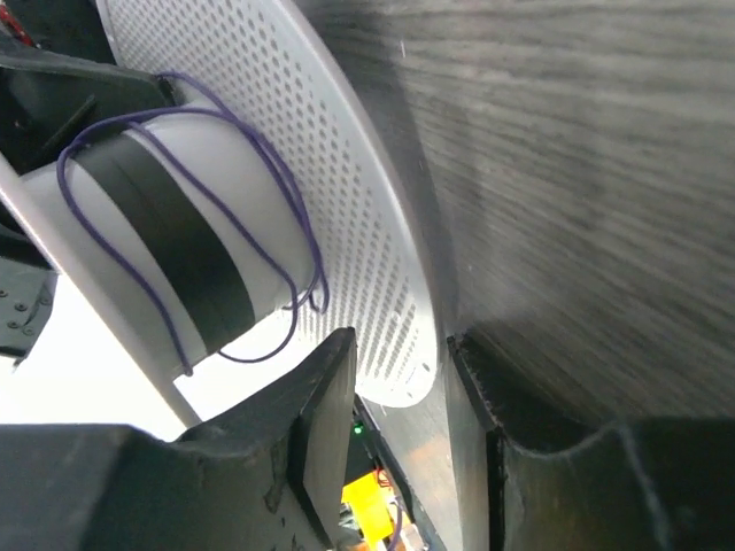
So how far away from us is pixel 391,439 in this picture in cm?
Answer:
45.3 cm
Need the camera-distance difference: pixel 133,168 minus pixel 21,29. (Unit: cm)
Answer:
-8.6 cm
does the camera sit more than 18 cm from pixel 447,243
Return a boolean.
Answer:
False
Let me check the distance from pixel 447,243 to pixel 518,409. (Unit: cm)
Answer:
5.1 cm
